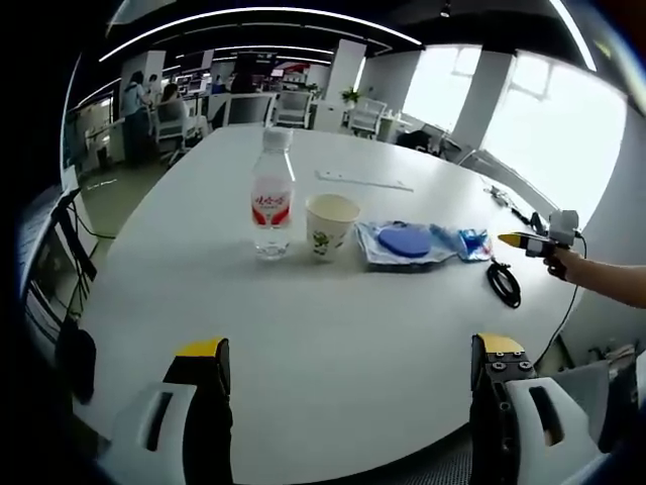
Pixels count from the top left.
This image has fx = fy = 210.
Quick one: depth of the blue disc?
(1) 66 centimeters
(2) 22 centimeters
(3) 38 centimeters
3
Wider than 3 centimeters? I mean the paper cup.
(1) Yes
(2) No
1
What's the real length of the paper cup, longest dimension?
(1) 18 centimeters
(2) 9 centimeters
2
